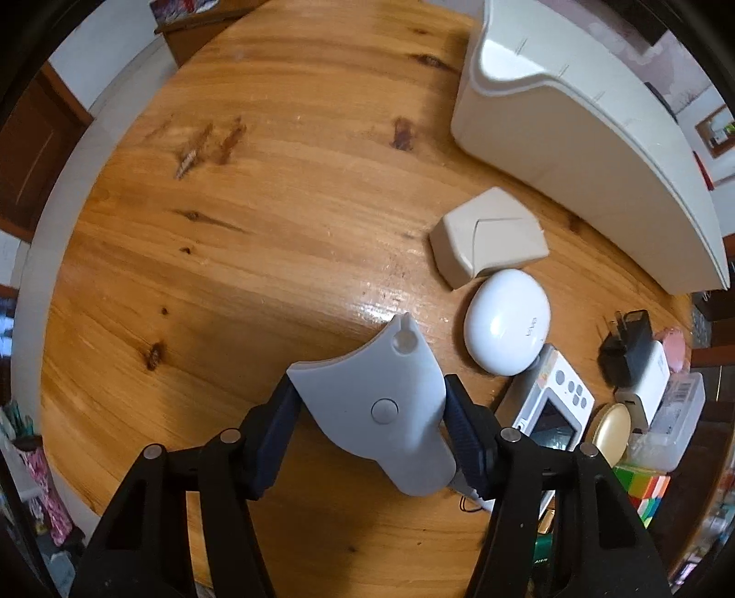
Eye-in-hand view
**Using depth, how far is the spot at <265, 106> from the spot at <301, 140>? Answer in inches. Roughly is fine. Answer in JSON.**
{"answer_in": 2}

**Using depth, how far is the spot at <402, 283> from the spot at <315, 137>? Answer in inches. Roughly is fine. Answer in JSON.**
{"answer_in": 4}

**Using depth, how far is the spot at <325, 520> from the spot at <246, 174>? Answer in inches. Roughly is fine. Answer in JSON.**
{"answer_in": 8}

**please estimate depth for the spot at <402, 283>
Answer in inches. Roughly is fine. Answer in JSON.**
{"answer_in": 6}

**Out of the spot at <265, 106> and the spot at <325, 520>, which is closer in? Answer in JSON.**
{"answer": "spot at <325, 520>"}

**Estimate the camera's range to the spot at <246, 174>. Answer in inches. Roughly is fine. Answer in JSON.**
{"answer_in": 6}

